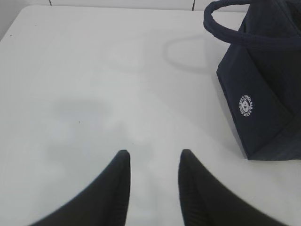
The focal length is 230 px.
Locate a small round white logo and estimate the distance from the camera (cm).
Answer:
[247,106], 27.6 cm

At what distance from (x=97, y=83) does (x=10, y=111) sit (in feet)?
0.418

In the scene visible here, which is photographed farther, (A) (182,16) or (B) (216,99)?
(A) (182,16)

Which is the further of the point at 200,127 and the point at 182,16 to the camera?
the point at 182,16

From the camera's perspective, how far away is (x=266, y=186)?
268mm

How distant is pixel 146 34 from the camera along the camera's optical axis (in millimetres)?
452

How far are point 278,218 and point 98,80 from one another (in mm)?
297

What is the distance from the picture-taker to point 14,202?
252 millimetres

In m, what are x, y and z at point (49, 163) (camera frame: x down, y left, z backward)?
(0.070, 0.122, -0.281)

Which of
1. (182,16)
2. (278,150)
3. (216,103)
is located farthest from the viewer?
(182,16)

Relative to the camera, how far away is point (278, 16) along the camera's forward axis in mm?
224

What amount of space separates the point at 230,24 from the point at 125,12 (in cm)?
22.4

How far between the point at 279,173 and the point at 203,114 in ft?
0.383

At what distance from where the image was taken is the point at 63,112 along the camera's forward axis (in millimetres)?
329

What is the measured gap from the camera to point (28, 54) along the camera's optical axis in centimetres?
40.3

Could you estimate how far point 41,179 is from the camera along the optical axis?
0.883 ft

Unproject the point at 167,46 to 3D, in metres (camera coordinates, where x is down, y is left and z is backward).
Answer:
(-0.108, -0.031, -0.429)

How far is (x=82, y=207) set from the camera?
7.0 centimetres
